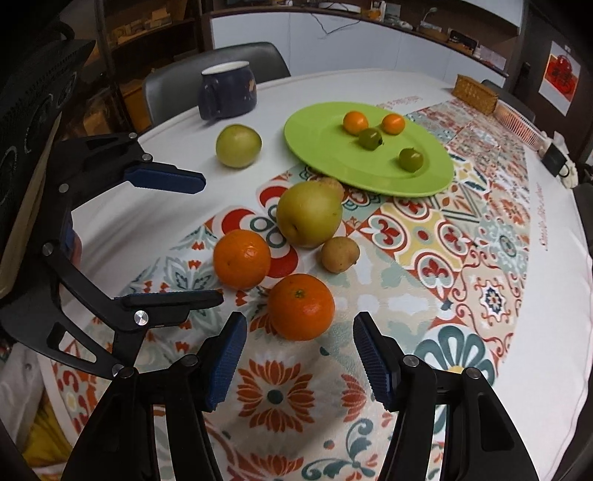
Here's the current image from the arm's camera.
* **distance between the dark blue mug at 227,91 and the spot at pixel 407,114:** 324 mm
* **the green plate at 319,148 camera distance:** 240 mm
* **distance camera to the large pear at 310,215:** 149 mm
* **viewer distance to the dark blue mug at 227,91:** 261 mm
